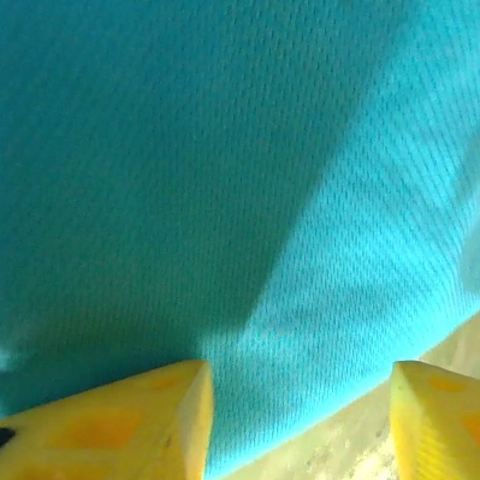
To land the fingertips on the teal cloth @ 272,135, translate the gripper 0.5 cm left, 4.2 cm up and 1.2 cm forward.
